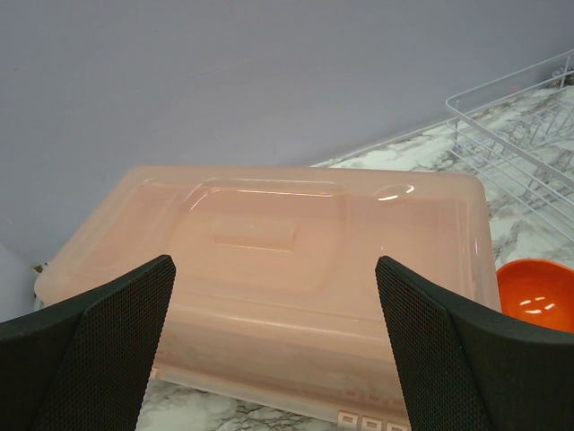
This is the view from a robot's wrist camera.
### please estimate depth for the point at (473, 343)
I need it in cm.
It's roughly 7.1 centimeters from the lens.

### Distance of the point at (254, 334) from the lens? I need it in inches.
Its depth is about 10.4 inches.

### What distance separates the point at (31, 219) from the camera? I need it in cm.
Close to 61.2 centimeters.

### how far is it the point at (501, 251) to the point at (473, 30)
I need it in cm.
It's about 41.1 centimeters.

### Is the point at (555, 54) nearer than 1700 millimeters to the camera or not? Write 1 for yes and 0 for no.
1

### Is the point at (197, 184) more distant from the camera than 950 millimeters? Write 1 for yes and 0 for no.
0

